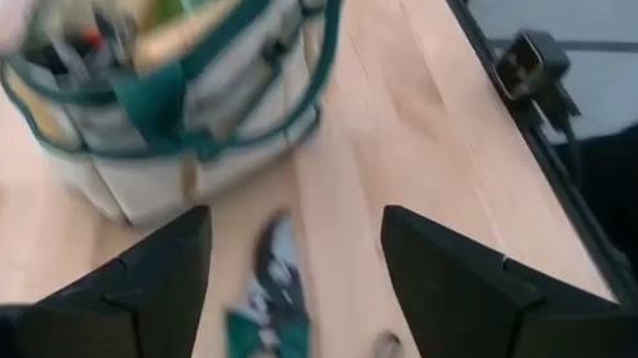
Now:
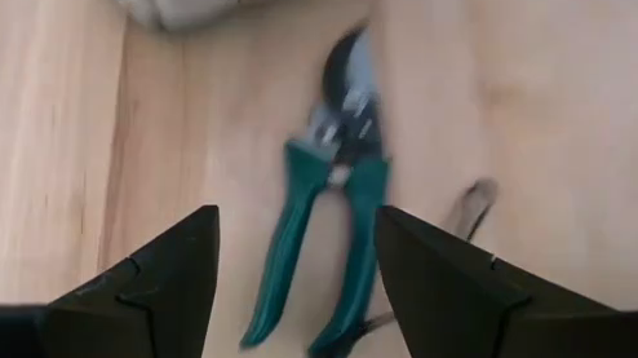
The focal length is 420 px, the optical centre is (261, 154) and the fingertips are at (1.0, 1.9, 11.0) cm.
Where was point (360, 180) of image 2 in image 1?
[285, 340]
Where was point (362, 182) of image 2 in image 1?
[286, 343]
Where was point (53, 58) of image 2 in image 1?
[38, 251]
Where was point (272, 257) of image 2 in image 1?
out of view
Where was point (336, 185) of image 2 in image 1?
[265, 346]
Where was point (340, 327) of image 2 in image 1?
out of view
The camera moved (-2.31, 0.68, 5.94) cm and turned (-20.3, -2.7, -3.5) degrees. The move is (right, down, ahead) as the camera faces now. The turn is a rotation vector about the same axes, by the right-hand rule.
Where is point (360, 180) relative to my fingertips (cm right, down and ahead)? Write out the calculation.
In image 1: (285, 340)
Lens distortion: small
Corrected for the turn = (285, 340) rotated by (20.3, 2.7, 3.5) degrees = (296, 182)
Shift in x = 296 - 360 = -64 px
Pixels from centre = 296 - 261 = 35 px
Depth = (focal length * move right - pixels from centre * move ahead) / shift = (420 * (-2.31) - 35 * 5.94) / (-64) = (-970.2 - 207.9) / (-64) = -1178.1 / (-64) = 18.4 cm
Right of the camera = (x - centre x) * depth / focal length = (360 - 261) * 18.4 / 420 = 4.3 cm
Down from the camera = (y - centre y) * depth / focal length = (180 - 154) * 18.4 / 420 = 1.1 cm
Offset = (right, down, depth) - fingertips = (4.3, 1.1, 18.4) - (1.0, 1.9, 11.0) = (3.3, -0.8, 7.4) cm
Is that point where the fingertips would close? no
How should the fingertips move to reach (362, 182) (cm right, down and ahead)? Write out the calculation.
In image 1: (286, 343)
Lens distortion: small
Corrected for the turn = (286, 343) rotated by (20.3, 2.7, 3.5) degrees = (297, 185)
Shift in x = 297 - 362 = -65 px
Pixels from centre = 297 - 261 = 36 px
Depth = (focal length * move right - pixels from centre * move ahead) / shift = (420 * (-2.31) - 36 * 5.94) / (-65) = (-970.2 - 213.84) / (-65) = -1184.04 / (-65) = 18.2 cm
Right of the camera = (x - centre x) * depth / focal length = (362 - 261) * 18.2 / 420 = 4.4 cm
Down from the camera = (y - centre y) * depth / focal length = (182 - 154) * 18.2 / 420 = 1.2 cm
Offset = (right, down, depth) - fingertips = (4.4, 1.2, 18.2) - (1.0, 1.9, 11.0) = (3.4, -0.7, 7.2) cm
Is that point where the fingertips would close? no
